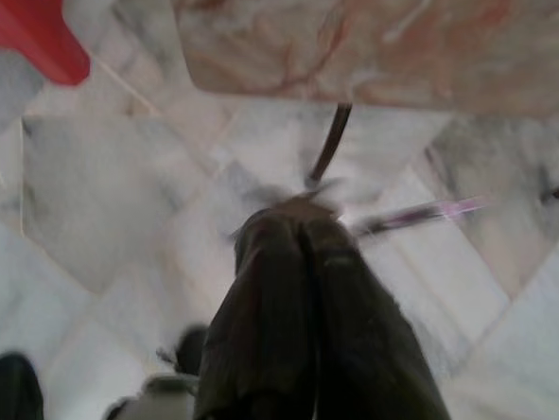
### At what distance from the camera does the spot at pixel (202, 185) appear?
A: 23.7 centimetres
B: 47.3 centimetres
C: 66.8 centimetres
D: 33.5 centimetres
C

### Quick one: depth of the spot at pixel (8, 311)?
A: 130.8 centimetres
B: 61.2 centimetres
B

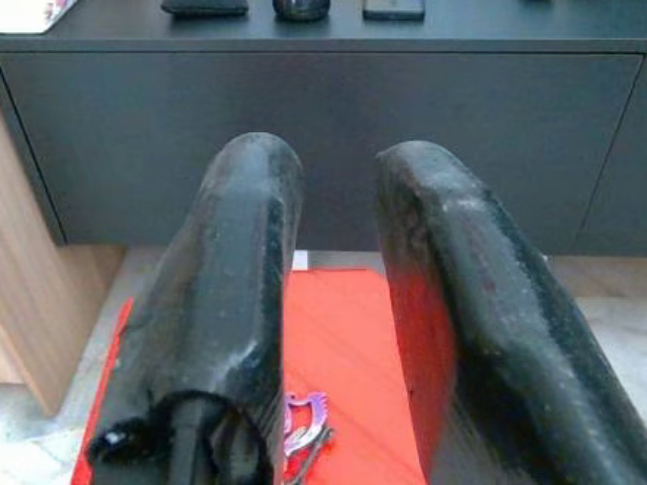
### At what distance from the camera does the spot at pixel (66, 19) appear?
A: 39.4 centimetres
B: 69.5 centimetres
B

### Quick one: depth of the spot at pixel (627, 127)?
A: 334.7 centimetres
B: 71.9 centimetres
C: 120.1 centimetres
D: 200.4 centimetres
B

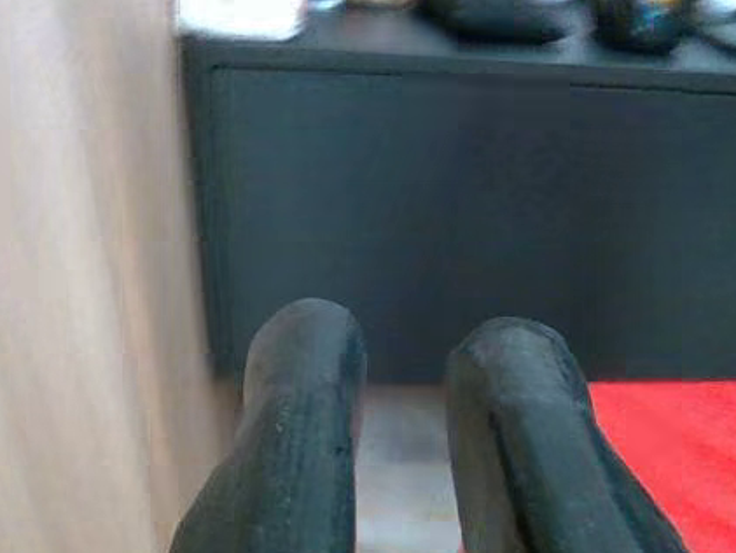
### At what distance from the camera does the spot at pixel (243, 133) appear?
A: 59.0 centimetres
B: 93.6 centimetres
A

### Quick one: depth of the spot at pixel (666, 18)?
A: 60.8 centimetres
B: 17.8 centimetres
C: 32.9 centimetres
A

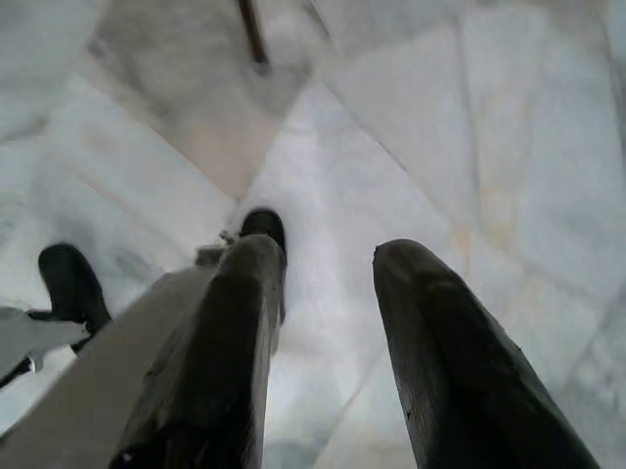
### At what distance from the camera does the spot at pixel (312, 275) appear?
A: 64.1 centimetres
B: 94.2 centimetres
A

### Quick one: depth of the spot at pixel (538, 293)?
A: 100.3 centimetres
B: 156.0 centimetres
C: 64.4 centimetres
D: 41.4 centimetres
C

